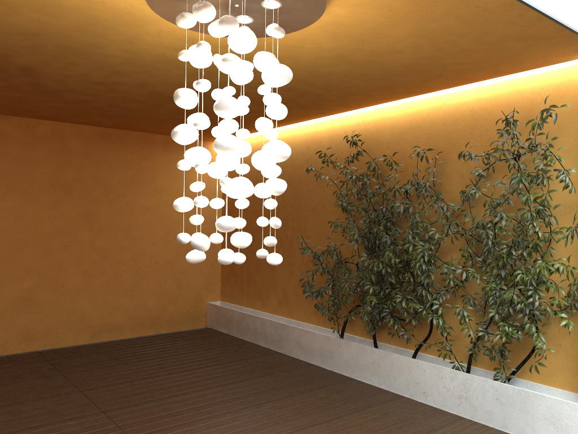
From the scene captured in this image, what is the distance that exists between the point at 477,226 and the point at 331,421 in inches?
86.4

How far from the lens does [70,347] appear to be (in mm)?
6618

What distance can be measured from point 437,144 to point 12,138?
16.9ft

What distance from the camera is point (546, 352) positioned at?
4.13 meters

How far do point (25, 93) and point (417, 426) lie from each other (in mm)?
4949

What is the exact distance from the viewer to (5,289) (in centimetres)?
627

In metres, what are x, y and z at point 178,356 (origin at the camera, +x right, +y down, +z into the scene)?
(-1.38, 1.75, 6.25)

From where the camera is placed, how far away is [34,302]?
21.3ft

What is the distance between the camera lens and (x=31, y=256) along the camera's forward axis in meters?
6.45

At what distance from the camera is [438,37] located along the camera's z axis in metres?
3.44

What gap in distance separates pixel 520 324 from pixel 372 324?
179 centimetres

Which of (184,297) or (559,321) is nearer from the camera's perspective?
(559,321)

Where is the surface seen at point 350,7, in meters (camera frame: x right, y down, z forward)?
(0.37, -1.24, 2.98)

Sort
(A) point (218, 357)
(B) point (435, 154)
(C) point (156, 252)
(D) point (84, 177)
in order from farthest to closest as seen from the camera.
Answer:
(C) point (156, 252) → (D) point (84, 177) → (A) point (218, 357) → (B) point (435, 154)

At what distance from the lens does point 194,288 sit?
25.9ft

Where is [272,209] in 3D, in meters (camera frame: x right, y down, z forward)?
(-0.24, -0.10, 7.13)

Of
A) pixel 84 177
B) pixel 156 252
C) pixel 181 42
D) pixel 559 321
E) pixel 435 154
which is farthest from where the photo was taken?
pixel 156 252

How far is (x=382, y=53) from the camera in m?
3.79

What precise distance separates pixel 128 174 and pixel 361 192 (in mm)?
3500

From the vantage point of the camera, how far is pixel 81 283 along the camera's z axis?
22.4 ft

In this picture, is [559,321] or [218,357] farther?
[218,357]

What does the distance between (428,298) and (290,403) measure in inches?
67.3
